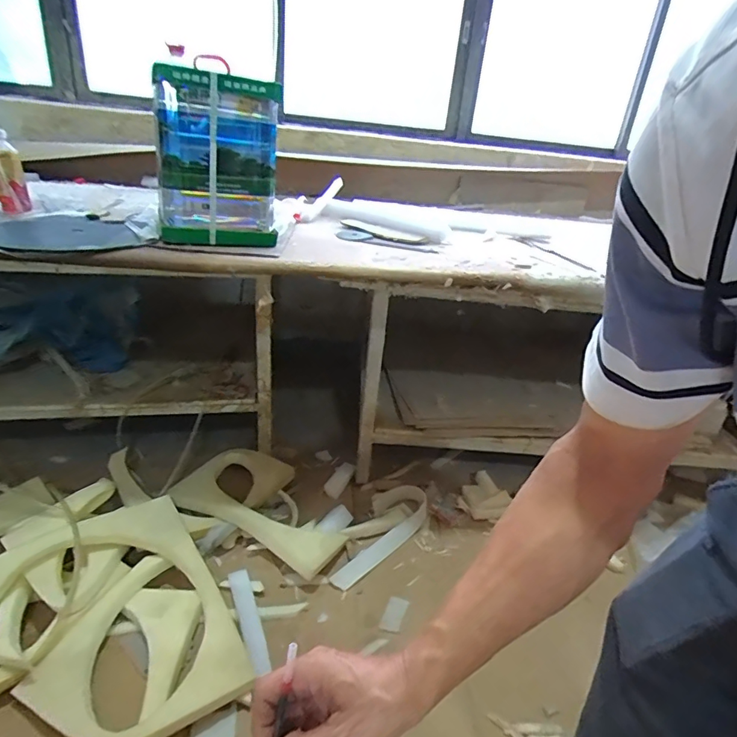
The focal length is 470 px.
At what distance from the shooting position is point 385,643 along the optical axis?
3.685 feet

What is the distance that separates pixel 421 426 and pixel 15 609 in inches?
42.98

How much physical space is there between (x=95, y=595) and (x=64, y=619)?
0.230ft

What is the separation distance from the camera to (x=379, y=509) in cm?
151.2

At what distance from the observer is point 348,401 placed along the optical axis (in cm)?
240.8

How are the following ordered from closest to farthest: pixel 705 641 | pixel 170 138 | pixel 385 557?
pixel 705 641, pixel 170 138, pixel 385 557

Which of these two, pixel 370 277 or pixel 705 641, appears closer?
pixel 705 641

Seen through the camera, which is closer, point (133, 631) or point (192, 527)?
point (133, 631)

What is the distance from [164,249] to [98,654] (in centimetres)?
89.7

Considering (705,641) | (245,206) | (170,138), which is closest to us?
(705,641)

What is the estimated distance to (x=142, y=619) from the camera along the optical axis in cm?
104.9

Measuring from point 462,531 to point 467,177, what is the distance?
5.846ft

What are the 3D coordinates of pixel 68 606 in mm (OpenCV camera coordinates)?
(-668, 529, 1045)

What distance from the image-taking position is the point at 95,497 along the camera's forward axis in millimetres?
1238

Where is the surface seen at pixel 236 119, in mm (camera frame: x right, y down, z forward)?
(-273, -514, 969)

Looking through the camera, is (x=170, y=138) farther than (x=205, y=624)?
No

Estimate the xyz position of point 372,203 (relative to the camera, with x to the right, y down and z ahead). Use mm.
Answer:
(15, -617, 1754)

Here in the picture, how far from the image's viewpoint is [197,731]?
0.916 m

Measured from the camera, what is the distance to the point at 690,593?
0.457m

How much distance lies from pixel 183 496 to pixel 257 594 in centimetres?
37.1

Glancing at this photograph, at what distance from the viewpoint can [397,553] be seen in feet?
4.493

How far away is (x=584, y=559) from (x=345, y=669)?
201 mm

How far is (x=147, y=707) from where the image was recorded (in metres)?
0.898
